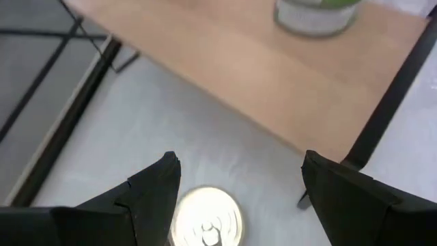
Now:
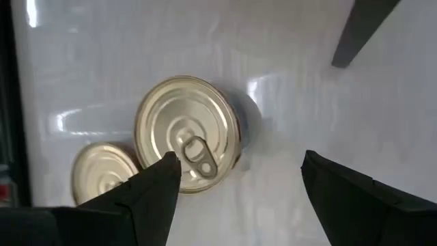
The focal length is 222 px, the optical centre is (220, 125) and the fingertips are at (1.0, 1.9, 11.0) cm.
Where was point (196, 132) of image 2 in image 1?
[215, 225]
